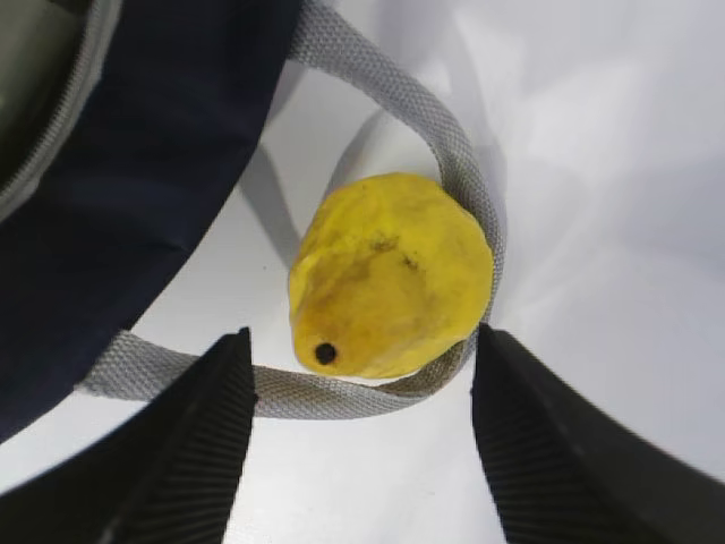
the point at (x=124, y=477) camera depth (mm) = 69
depth reading for the point at (x=213, y=427) (mm) = 93
the point at (x=476, y=88) camera distance (mm) = 221
